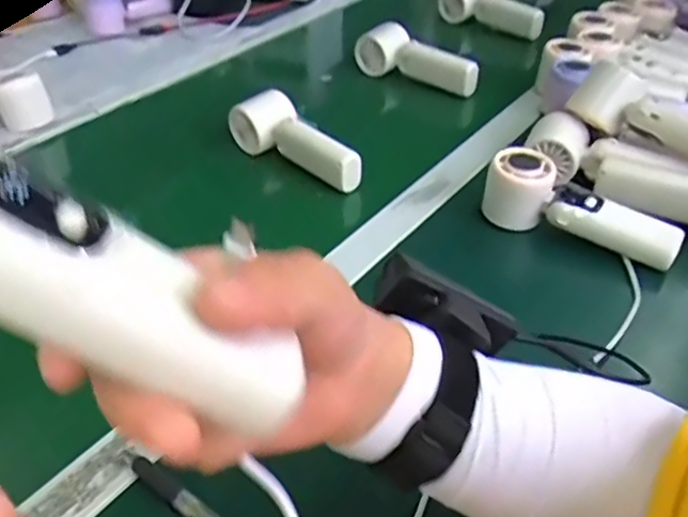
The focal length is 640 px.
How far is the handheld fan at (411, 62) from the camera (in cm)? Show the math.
Endpoints: (355, 42), (479, 69)
True size ~ 16.5 cm
Apparent size = sqrt((479 - 355)**2 + (69 - 42)**2) = 127 px
Depth = focal length * true size / apparent size = 640 * 16.5 / 127 = 83.1 cm
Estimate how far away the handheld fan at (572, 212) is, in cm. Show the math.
Endpoints: (485, 182), (685, 234)
True size ~ 17.8 cm
Apparent size = sqrt((685 - 485)**2 + (234 - 182)**2) = 207 px
Depth = focal length * true size / apparent size = 640 * 17.8 / 207 = 55.0 cm
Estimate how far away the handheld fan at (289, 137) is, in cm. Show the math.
Endpoints: (240, 102), (351, 192)
True size ~ 14.9 cm
Apparent size = sqrt((351 - 240)**2 + (192 - 102)**2) = 143 px
Depth = focal length * true size / apparent size = 640 * 14.9 / 143 = 66.7 cm
